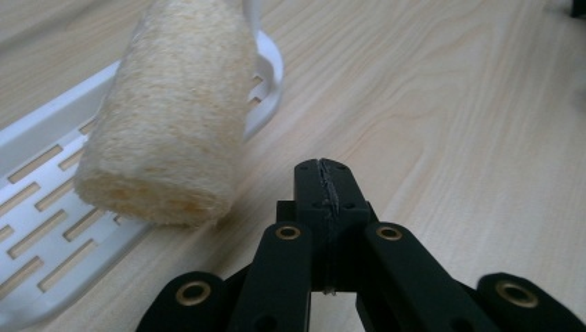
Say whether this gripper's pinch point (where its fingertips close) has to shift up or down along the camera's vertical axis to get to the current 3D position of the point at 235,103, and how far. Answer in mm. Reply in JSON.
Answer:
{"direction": "up", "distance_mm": 29}

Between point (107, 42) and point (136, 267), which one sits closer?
point (136, 267)

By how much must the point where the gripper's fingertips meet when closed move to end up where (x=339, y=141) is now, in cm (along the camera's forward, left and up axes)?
(3.7, -1.3, 2.0)

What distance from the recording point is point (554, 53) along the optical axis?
0.20 m

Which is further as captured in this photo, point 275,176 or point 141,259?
point 275,176

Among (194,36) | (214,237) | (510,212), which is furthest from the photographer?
(510,212)

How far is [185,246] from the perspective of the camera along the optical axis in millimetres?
120

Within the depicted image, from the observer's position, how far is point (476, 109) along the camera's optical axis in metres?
0.17

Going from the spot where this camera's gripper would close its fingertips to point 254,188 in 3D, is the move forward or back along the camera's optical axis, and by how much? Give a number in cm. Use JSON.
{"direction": "forward", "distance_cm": 2.1}

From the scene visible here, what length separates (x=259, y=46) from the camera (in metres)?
0.15

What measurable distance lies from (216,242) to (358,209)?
0.227 feet

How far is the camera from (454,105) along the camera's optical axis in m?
0.17

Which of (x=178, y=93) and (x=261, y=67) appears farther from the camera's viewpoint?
(x=261, y=67)

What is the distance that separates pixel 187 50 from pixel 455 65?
165mm

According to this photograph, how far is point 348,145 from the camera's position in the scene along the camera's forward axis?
0.492ft

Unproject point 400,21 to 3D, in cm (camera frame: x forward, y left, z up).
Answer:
(19.8, -7.1, 9.6)

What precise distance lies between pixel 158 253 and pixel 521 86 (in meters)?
0.22

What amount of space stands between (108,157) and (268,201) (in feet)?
0.22

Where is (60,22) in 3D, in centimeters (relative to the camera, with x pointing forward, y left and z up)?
(16.4, 12.8, 7.9)

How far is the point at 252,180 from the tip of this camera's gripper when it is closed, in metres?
0.04

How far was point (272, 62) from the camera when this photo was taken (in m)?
0.15

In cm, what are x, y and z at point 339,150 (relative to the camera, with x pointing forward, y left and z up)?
(14.8, -2.3, 0.8)

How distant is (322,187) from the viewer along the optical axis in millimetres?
87

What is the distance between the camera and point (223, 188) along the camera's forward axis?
0.314ft

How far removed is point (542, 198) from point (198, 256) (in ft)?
0.55

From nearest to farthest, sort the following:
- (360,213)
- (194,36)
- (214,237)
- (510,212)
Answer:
(360,213), (194,36), (214,237), (510,212)

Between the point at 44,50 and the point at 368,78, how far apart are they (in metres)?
0.17
